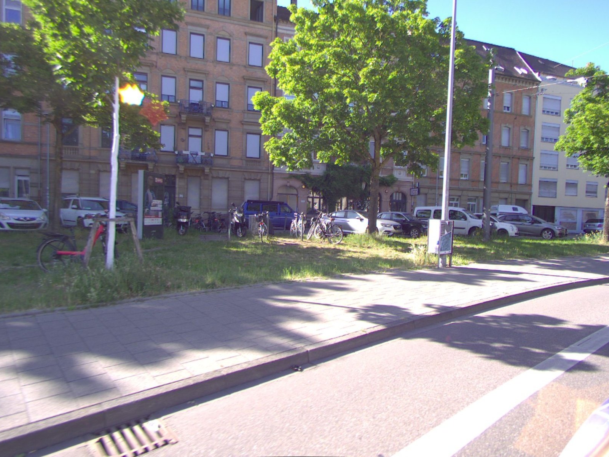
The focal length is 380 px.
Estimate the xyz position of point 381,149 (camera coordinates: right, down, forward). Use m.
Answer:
(3.97, -3.93, 19.59)

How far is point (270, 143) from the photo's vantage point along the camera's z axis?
14.3 metres

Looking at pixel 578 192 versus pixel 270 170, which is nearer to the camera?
pixel 270 170

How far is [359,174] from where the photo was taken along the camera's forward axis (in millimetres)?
31459

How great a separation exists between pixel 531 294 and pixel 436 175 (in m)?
28.8

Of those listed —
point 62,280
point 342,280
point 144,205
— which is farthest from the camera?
point 144,205

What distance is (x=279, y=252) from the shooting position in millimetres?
11591

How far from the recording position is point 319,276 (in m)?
7.94

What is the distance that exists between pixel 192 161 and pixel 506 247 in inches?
843

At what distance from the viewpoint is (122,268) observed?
21.0ft

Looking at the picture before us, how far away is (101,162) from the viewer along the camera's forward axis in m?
26.6

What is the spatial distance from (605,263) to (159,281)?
14.1 m

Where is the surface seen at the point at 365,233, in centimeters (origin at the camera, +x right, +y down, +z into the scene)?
(256, 19, 1591)

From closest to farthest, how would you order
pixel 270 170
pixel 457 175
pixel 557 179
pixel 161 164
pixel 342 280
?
1. pixel 342 280
2. pixel 161 164
3. pixel 270 170
4. pixel 457 175
5. pixel 557 179

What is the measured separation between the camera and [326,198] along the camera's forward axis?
3153 centimetres

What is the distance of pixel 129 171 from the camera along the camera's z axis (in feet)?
89.2

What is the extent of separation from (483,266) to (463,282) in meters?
2.79

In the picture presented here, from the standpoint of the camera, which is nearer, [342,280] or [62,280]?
[62,280]

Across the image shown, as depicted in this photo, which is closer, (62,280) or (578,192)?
(62,280)

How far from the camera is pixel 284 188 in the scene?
36053 millimetres

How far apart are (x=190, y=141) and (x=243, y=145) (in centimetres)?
397

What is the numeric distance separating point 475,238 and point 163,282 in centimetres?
1594

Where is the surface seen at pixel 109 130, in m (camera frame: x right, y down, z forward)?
(-6.02, -2.92, 11.61)
